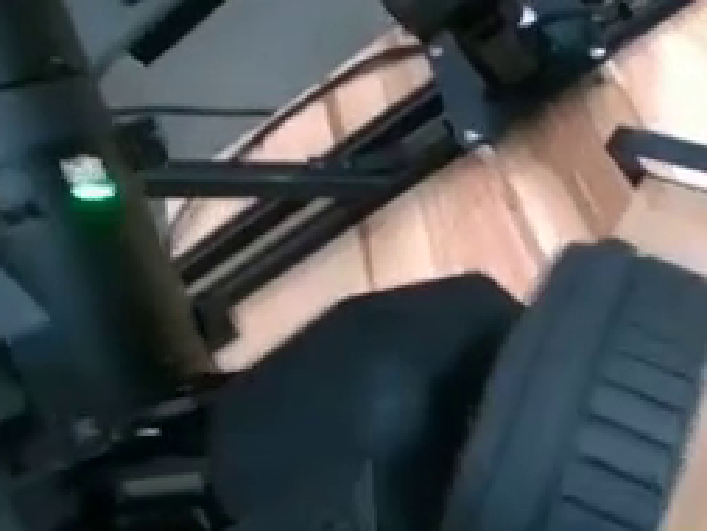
- Depth to point 613,141, please. Answer in a sentence.
- Relative to the camera, point 613,141 sits at a depth of 0.377 m.
- Please tell me the depth of point 445,48 as seen from the camera. Tell me briefly.
- Point 445,48 sits 0.669 m from the camera.
- Compute the norm of the vector from point 169,99 to point 445,48. Tell me briefly.
- The estimated distance from point 445,48 to point 169,99 is 0.431 m.
- Depth estimate for point 529,118, please. Tell me briefly.
- The picture puts point 529,118 at a depth of 0.660 m.
- depth of point 579,26
Tell me briefly.
- The distance between the lens and point 579,26 is 0.624 m.
- Find which of point 169,99 and point 252,269 lies farther from the camera. Answer in a sentence.
- Measured from the camera, the farther of point 169,99 and point 252,269 is point 169,99.
- Could you estimate how far point 15,456 is from the camera? Answer in a sentence.
- Seen from the camera, point 15,456 lies at a depth of 0.166 m.
